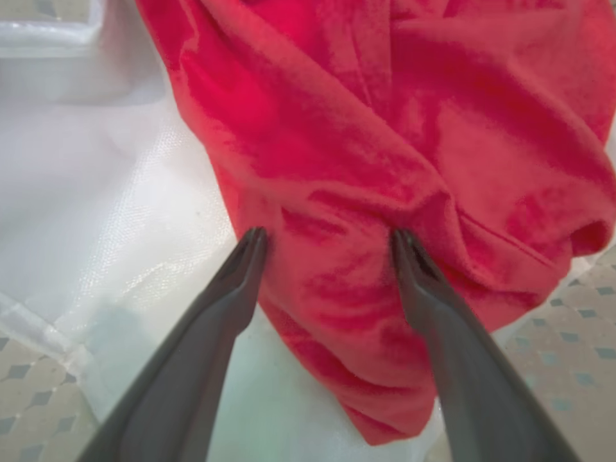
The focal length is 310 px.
Q1. Please tell me the depth of point <97, 256> as seen from the camera.
A1. Approx. 15.6 centimeters.

Q2. how far is it point <128, 180> to point <115, 24>
A2. Approx. 6.9 centimeters.

Q3. closer to camera: point <136, 173> or point <15, 79>?
A3. Point <15, 79>.

Q4. Is it point <115, 24> or point <128, 180> that's closer to the camera?
A4. Point <115, 24>.

Q5. please estimate depth for point <241, 439>
A5. Approx. 14.3 centimeters.

Q6. What's the z-distance of point <149, 70> from the camera?
A6. Approx. 15.7 centimeters.

Q7. Give the 3D distance separating point <15, 79> and point <136, 173>.
A7. Approx. 5.7 centimeters.

